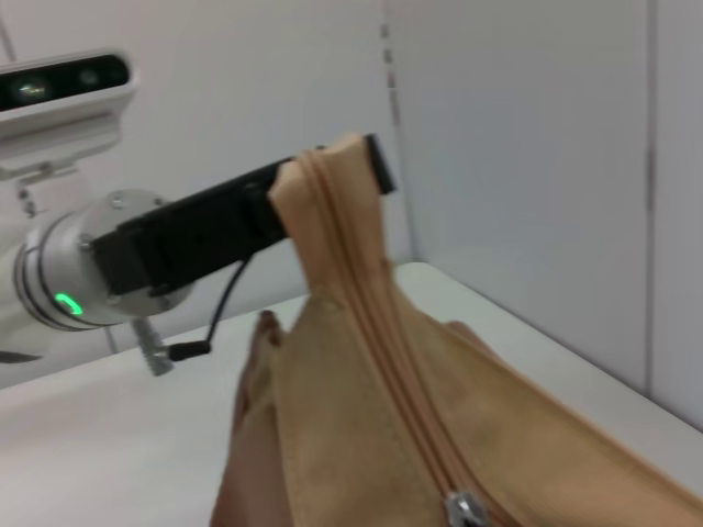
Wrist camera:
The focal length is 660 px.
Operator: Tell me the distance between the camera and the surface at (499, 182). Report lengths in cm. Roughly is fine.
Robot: 63
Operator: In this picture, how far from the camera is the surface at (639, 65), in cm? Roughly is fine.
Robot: 43
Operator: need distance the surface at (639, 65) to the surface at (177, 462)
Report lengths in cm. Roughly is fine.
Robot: 47
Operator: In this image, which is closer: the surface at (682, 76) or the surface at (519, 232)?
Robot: surface at (682, 76)
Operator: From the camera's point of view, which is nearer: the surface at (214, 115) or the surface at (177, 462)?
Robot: surface at (177, 462)
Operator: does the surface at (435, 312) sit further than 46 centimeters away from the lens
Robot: Yes.
